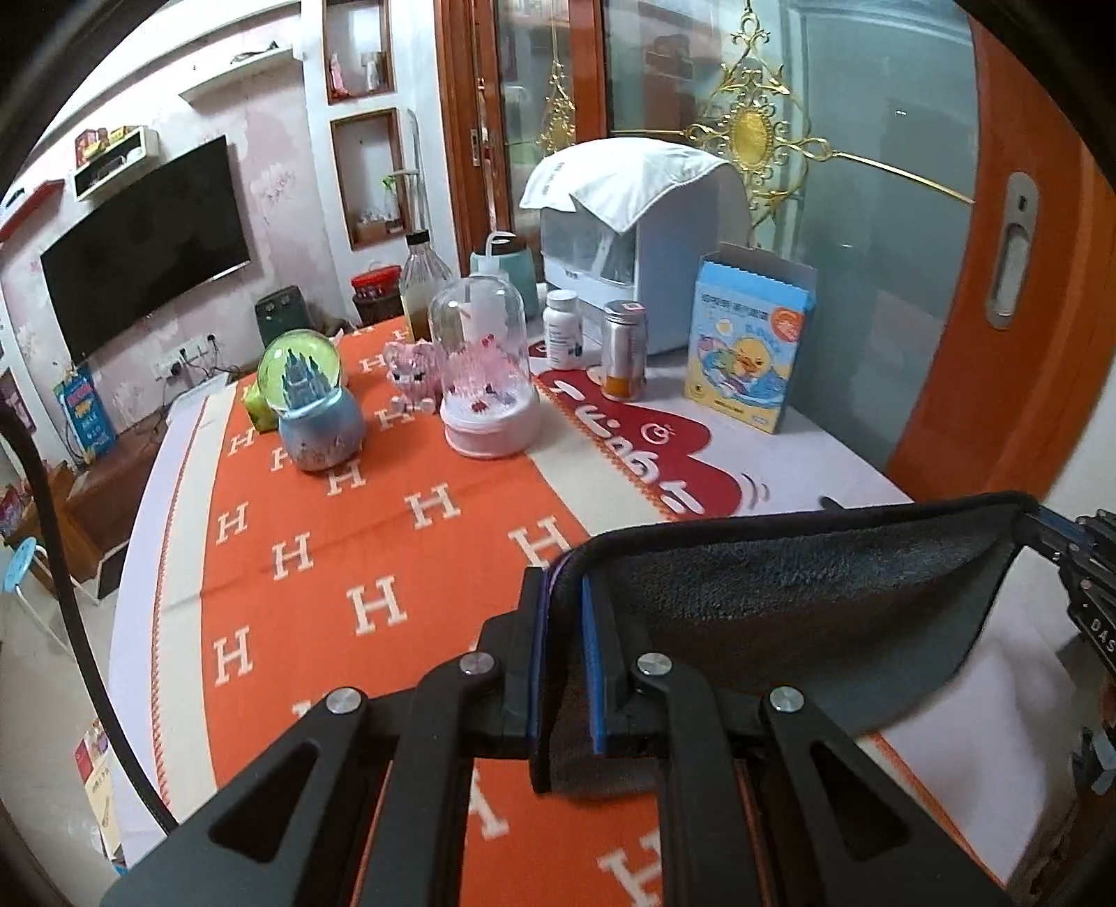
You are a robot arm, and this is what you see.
I'm about to grab the tin can near (626, 319). How wide is it? (Unit: centimeters) 5.1 centimeters
the depth at the blue snow globe near (323, 430)? (Unit: centimeters) 41.1 centimeters
What's the depth of the tin can near (626, 319) in this frame? (Unit: centimeters) 44.3 centimeters
